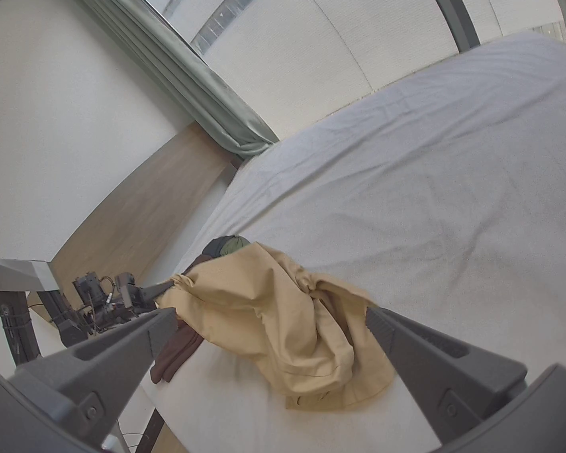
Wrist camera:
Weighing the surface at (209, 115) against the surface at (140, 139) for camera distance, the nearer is the surface at (140, 139).
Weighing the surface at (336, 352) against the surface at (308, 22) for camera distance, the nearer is the surface at (336, 352).
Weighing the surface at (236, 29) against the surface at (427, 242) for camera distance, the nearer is the surface at (427, 242).
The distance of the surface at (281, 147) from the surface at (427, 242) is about 1052 mm.
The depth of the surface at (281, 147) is 1195 mm.
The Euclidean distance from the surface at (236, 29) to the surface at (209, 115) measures 580 mm.
